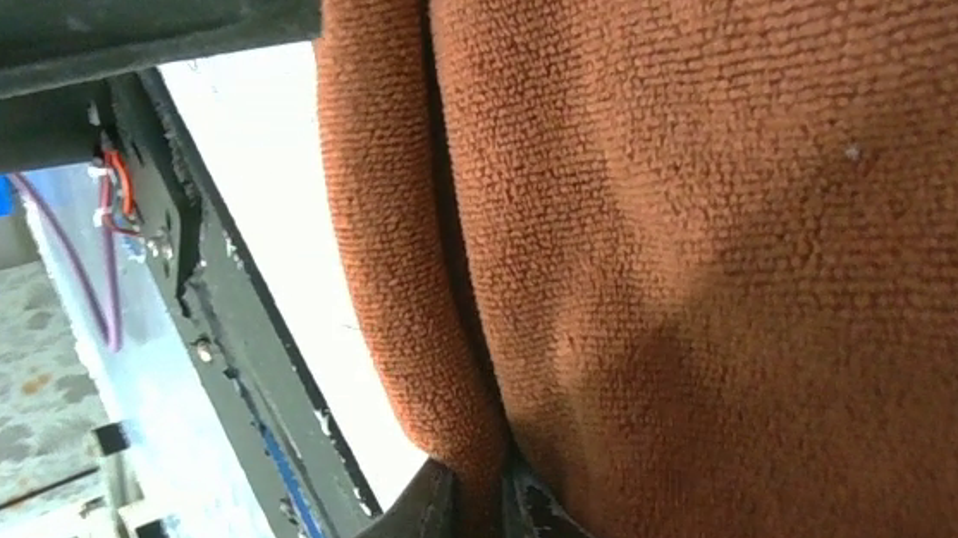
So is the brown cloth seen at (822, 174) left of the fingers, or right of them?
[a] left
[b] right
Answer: [b]
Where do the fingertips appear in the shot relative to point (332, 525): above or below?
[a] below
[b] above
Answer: [b]
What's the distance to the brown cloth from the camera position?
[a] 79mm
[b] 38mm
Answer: [a]
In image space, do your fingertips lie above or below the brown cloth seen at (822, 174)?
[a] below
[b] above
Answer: [a]
